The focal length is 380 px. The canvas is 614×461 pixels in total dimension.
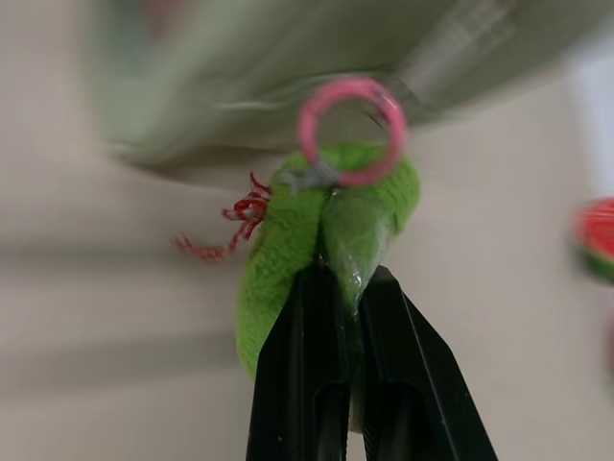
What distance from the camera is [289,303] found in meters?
0.077

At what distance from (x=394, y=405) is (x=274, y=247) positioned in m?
0.044

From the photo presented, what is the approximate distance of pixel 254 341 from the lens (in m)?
0.095

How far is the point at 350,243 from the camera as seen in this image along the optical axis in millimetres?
80

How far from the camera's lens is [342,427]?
6.3 cm

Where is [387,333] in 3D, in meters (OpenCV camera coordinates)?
(0.015, 0.018, 0.066)

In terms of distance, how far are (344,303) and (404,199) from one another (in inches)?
1.23

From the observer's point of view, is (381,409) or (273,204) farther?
(273,204)

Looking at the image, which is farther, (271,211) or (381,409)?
(271,211)

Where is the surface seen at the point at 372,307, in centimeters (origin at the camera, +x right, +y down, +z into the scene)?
(1.3, 1.4, 7.1)

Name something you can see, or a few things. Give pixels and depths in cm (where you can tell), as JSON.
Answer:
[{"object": "pink ring", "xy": [352, 130]}, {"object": "lime plush", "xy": [279, 259], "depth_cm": 9.0}]

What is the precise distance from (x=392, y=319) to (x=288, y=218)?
3.5cm

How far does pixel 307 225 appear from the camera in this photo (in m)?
0.088

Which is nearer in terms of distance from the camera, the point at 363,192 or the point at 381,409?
the point at 381,409

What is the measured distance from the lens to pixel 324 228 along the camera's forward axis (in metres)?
0.086

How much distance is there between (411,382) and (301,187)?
4.9 cm

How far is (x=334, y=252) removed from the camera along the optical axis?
8.1cm

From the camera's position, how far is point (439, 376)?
2.44 inches
